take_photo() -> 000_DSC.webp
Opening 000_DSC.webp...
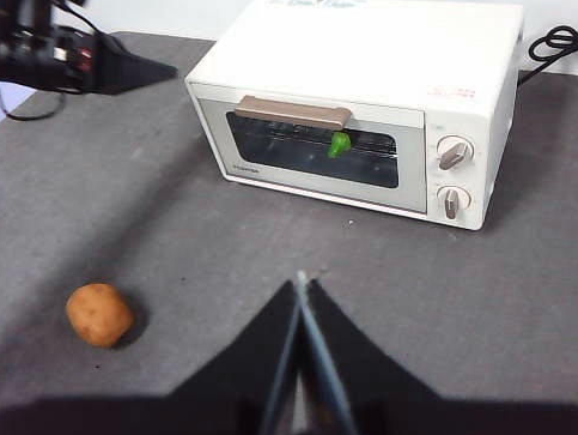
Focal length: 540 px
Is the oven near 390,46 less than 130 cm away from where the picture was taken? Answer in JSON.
{"value": true}

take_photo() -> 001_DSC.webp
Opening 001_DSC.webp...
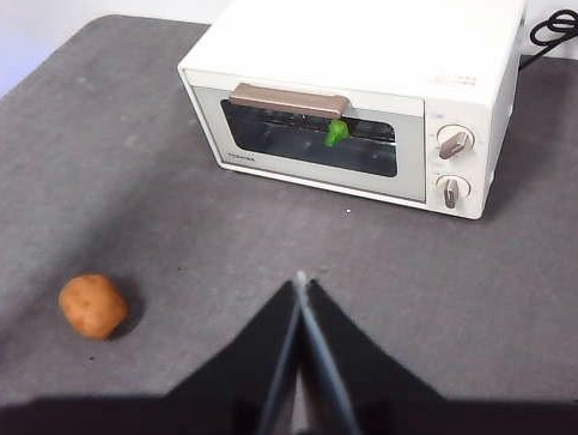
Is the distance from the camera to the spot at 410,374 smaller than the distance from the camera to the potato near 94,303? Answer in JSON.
{"value": true}

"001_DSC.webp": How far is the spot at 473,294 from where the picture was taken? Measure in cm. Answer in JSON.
{"value_cm": 60}

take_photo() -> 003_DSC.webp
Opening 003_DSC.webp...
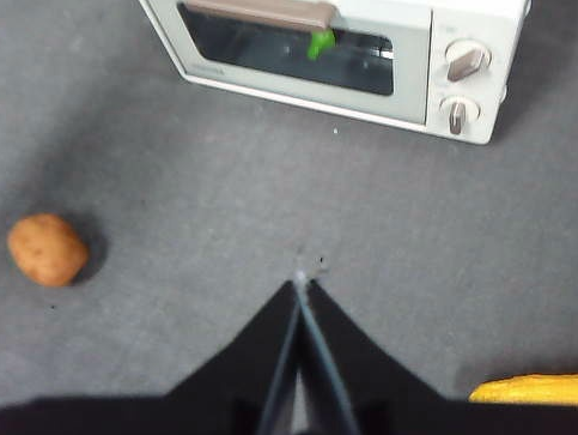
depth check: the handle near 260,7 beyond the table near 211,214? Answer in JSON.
{"value": false}

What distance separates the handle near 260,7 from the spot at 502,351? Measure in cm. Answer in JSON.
{"value_cm": 37}

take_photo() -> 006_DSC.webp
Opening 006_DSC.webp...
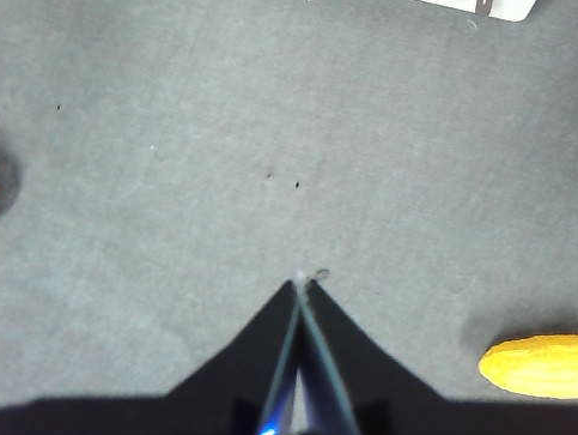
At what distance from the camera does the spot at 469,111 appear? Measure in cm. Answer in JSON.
{"value_cm": 41}

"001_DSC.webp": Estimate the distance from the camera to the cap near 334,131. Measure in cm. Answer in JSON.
{"value_cm": 62}

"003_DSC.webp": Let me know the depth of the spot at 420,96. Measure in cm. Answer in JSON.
{"value_cm": 51}

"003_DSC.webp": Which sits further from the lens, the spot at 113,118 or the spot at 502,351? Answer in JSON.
{"value": "spot at 113,118"}

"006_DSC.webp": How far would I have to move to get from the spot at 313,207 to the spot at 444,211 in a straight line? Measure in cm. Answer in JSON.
{"value_cm": 10}

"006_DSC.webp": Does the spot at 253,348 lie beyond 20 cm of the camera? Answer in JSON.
{"value": false}

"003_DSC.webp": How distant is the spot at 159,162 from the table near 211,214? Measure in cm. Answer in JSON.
{"value_cm": 10}

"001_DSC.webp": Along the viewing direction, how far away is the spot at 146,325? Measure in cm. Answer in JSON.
{"value_cm": 66}

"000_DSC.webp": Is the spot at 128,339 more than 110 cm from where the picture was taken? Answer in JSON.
{"value": false}

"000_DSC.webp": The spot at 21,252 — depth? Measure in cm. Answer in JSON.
{"value_cm": 79}

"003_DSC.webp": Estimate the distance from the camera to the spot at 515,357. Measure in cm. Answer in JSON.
{"value_cm": 48}

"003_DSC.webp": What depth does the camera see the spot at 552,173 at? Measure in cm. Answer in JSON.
{"value_cm": 54}

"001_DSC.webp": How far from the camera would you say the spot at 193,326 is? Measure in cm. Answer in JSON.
{"value_cm": 64}

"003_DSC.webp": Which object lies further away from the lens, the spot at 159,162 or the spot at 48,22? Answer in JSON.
{"value": "spot at 48,22"}

